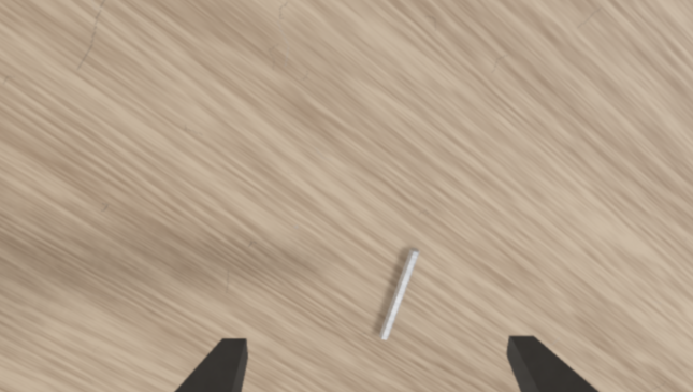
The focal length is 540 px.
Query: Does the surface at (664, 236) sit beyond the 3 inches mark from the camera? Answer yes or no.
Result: yes
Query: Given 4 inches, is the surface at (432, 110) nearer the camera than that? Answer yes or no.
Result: no
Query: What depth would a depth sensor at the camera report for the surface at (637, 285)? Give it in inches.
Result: 6.9 inches
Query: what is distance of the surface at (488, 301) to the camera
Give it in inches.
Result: 6.9 inches
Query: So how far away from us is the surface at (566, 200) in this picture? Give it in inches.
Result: 6.4 inches
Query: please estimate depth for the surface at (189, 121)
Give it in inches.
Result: 5.9 inches
